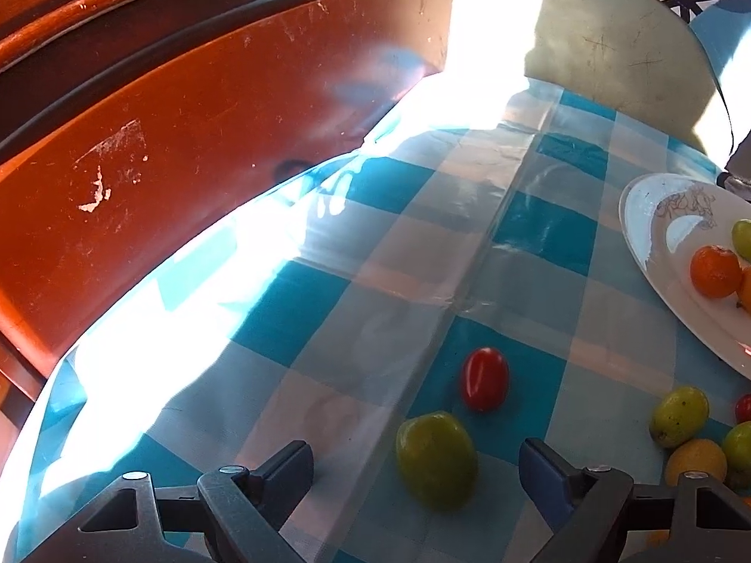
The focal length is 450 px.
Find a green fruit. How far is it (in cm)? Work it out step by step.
Pixel: (435, 460)
Endpoints: (400, 474), (475, 451)
Size in the image = √((475 − 400)² + (474 − 451)²) = 78 px
Physical size ≈ 2.7 cm
Distance from the camera = focal length × physical size / size in the image = 450 × 2.7 / 78 = 15.6 cm
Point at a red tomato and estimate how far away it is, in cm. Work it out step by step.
Pixel: (485, 379)
Endpoints: (484, 347), (484, 413)
Size in the image = 413 − 347 = 66 px
Physical size ≈ 2.6 cm
Distance from the camera = focal length × physical size / size in the image = 450 × 2.6 / 66 = 17.7 cm
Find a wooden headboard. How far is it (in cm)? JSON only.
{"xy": [181, 125], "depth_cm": 15.6}
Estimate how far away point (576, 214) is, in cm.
25.8
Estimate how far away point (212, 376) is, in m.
0.179
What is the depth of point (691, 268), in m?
0.221
